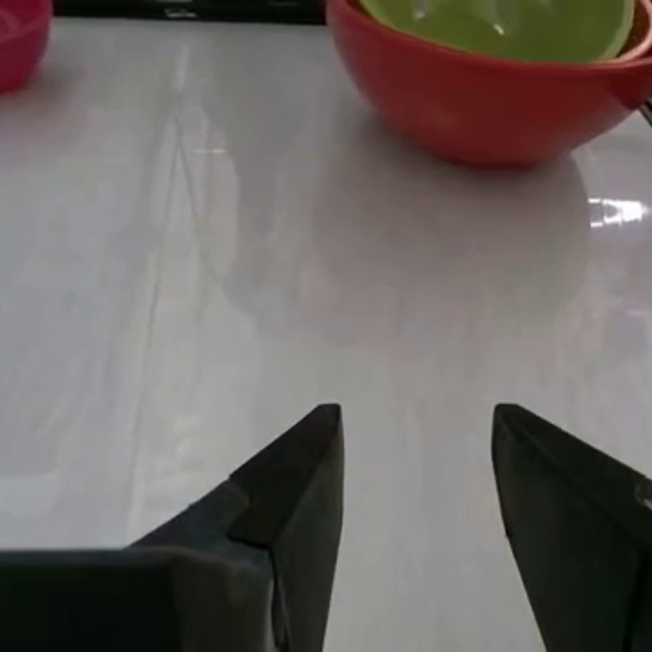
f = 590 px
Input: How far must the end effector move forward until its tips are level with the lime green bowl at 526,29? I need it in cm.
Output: About 37.5 cm.
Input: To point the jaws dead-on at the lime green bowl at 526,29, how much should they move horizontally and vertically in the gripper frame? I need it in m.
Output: Right by 0.106 m, up by 0.117 m.
